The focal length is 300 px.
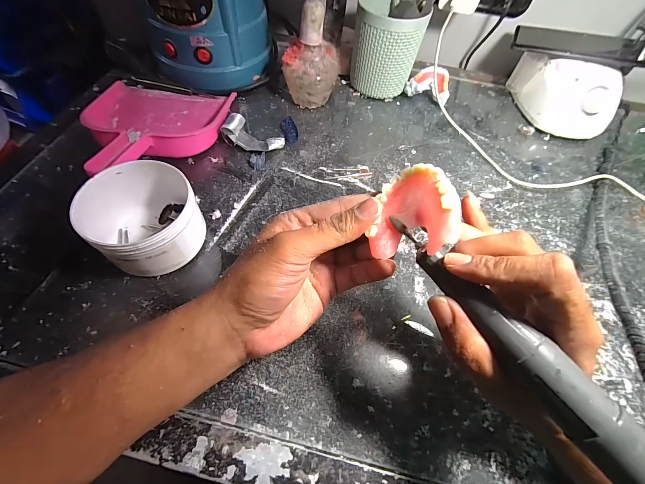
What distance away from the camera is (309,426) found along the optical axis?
0.225 m

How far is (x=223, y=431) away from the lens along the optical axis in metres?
0.220

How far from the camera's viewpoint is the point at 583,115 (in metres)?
0.407

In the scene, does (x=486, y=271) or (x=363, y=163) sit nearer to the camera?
(x=486, y=271)

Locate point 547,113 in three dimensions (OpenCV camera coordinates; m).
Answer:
(0.319, -0.182, 0.420)

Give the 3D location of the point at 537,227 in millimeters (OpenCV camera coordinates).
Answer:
(249, -17, 343)

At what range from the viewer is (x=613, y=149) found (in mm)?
423

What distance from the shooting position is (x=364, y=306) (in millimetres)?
276

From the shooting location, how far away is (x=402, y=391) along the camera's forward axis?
0.796 feet

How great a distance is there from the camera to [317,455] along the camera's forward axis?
0.217 m

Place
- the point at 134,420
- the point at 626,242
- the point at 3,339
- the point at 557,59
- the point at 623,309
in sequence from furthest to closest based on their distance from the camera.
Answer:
the point at 557,59 → the point at 626,242 → the point at 3,339 → the point at 623,309 → the point at 134,420

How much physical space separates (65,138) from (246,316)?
351 mm

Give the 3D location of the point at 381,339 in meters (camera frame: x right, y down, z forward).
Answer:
(0.052, 0.086, 0.262)

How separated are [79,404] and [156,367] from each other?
4.1 centimetres

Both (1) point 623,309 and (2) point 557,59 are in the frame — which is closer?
(1) point 623,309

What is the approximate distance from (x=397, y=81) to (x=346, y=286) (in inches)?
13.97

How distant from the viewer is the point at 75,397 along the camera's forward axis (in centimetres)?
16.2

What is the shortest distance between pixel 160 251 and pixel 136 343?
0.091 meters

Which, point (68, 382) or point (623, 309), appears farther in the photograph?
point (623, 309)

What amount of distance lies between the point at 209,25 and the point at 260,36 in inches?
3.13

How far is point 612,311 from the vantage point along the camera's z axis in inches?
11.46

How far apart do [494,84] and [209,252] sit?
0.528m

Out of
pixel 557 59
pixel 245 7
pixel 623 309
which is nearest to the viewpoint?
pixel 623 309
